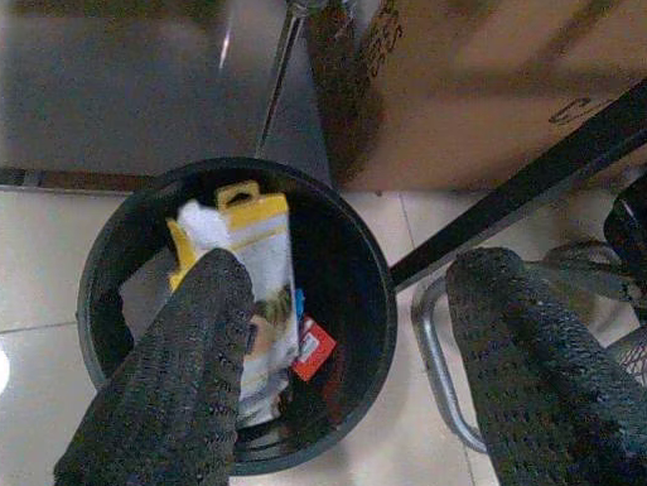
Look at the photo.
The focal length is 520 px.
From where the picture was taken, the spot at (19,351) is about 592 millimeters away.
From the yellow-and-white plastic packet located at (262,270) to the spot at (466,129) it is 301 millimeters.
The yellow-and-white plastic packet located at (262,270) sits 497 millimeters from the camera.
